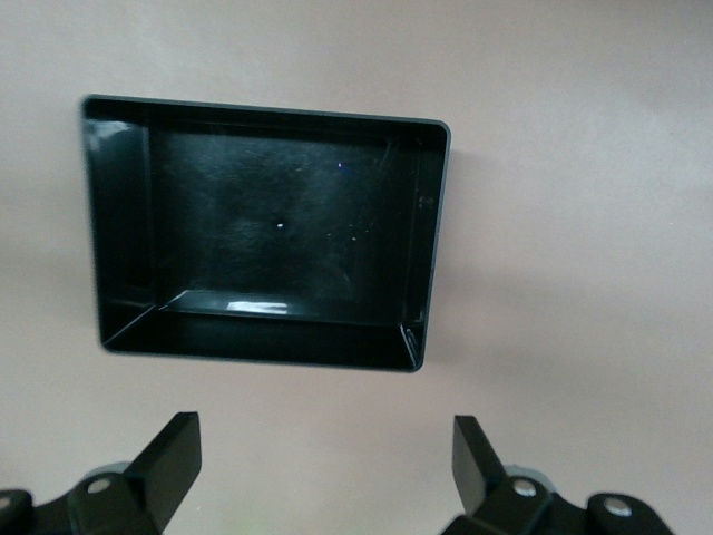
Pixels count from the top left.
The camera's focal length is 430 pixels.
> Is the point at (x=596, y=446) less than 0.3 meters away from where the picture was taken? Return a boolean.
false
> Distance of the point at (x=10, y=235) from the lens, in m?
The point at (x=10, y=235) lies at roughly 0.496 meters from the camera.
> What's the additional depth of the point at (x=694, y=496) compared with the point at (x=298, y=153), in m?
How much farther the point at (x=694, y=496) is than the point at (x=298, y=153) from the camera: 0.110 meters.
> If you stretched a string from the point at (x=650, y=39) straight to the point at (x=235, y=457), how long would it be, in m?
In the real scene, the point at (x=650, y=39) and the point at (x=235, y=457) are separated by 0.691 meters, point to point.
> Is the point at (x=235, y=457) further away from the camera than the point at (x=650, y=39)? Return a boolean.
true
> Give an estimate of the distance between the point at (x=10, y=235) and the point at (x=596, y=446). [m]
As the crow flies, the point at (x=10, y=235) to the point at (x=596, y=446) is 0.774 meters.
> How far into the scene is the point at (x=687, y=473), counting from the camera, in m?
The distance between the lens and the point at (x=687, y=473) is 0.578 meters.
> how far is it the point at (x=687, y=473) to the point at (x=298, y=153)
[m]
As the crow flies, the point at (x=687, y=473) to the point at (x=298, y=153) is 0.659 meters.
